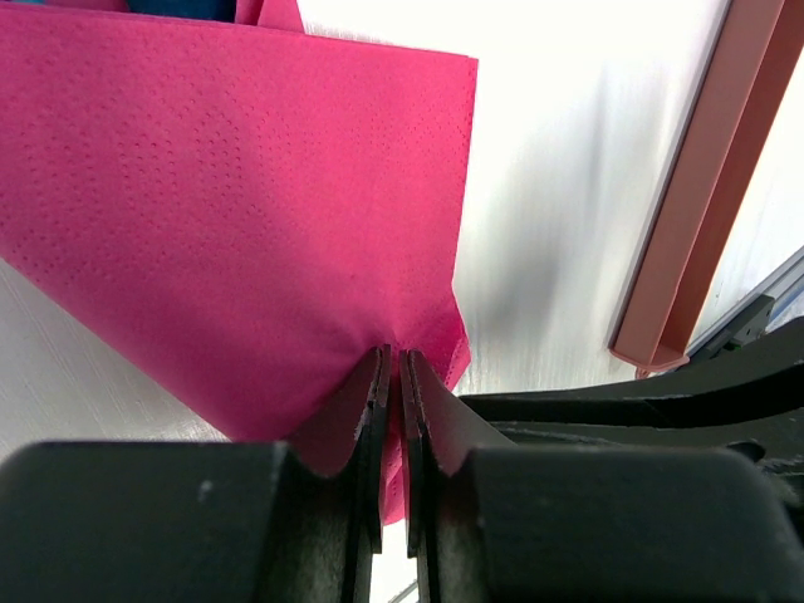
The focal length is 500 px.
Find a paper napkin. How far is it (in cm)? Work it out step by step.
Location: (239, 215)
Edges: (213, 425), (249, 26)
Size in the image = sqrt((249 - 213)^2 + (425 - 26)^2) = 401 px
True size ≈ 8.4 cm
Distance = focal length * true size / size in the image = 500 * 8.4 / 401 = 10.5 cm
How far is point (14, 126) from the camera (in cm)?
7.4
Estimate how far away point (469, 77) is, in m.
0.137
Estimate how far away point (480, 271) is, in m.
0.173
